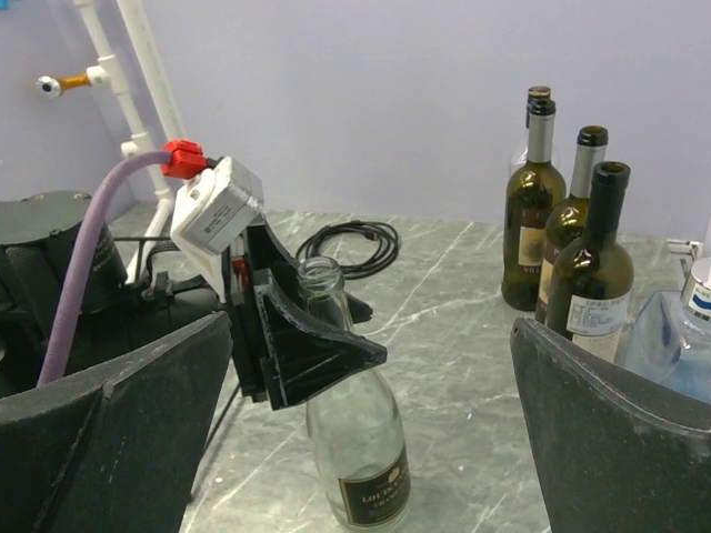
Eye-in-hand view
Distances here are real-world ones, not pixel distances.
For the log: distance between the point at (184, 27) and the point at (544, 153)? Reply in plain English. It comes to 68.9 centimeters.
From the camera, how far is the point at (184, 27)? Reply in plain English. About 88.2 centimeters from the camera.
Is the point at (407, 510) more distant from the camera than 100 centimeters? no
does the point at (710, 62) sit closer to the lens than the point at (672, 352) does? no
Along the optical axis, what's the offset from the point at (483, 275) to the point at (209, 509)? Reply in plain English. Just about -24.2 centimeters.
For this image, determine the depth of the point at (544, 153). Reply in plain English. It's about 56.1 centimeters away.
